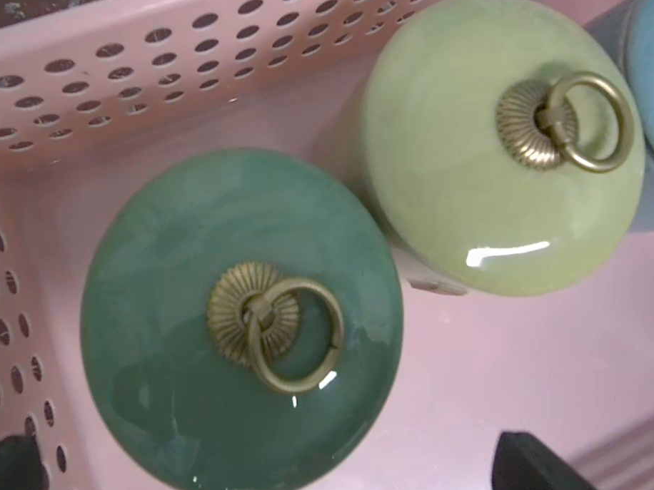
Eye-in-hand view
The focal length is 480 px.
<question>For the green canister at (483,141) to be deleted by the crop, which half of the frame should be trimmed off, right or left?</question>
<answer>right</answer>
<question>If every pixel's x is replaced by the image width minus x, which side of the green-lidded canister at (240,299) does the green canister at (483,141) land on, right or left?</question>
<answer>left</answer>
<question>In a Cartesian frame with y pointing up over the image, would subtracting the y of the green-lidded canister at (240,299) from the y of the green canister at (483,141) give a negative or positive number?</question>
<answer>positive</answer>
